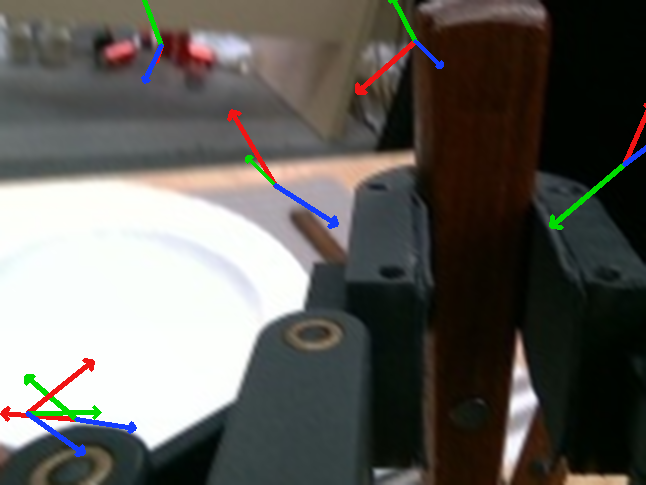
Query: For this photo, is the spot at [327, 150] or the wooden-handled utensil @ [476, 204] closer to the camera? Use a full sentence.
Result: Out of the spot at [327, 150] and the wooden-handled utensil @ [476, 204], closest to the camera is the wooden-handled utensil @ [476, 204].
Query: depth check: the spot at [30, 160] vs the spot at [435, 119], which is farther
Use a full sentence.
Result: In terms of distance to the camera, between the spot at [30, 160] and the spot at [435, 119] the larger belongs to the spot at [30, 160].
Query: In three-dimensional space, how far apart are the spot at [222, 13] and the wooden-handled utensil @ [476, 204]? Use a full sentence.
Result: distance from the spot at [222, 13] to the wooden-handled utensil @ [476, 204] is roughly 1.80 m
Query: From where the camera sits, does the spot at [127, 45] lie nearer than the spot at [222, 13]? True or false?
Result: false
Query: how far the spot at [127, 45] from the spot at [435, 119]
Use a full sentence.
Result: The distance separating the spot at [127, 45] and the spot at [435, 119] is roughly 2.45 m.
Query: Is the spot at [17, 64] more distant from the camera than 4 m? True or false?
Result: false
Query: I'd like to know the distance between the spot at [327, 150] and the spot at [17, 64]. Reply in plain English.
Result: Straight-line distance, the spot at [327, 150] to the spot at [17, 64]: 0.95 m.
